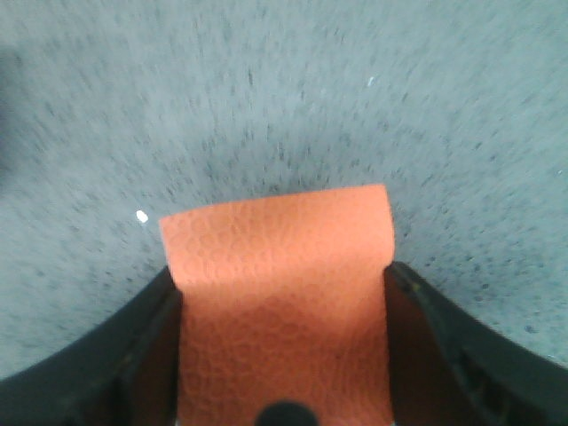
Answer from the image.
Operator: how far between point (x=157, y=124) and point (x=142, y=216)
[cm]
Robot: About 4.7 cm.
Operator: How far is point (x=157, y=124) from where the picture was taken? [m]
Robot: About 0.221 m.
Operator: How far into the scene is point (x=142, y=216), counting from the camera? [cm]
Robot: About 20.9 cm.
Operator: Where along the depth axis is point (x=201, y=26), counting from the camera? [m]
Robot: About 0.236 m.
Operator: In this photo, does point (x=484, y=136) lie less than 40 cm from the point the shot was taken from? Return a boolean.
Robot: True
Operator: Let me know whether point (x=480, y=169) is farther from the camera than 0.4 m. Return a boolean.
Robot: False
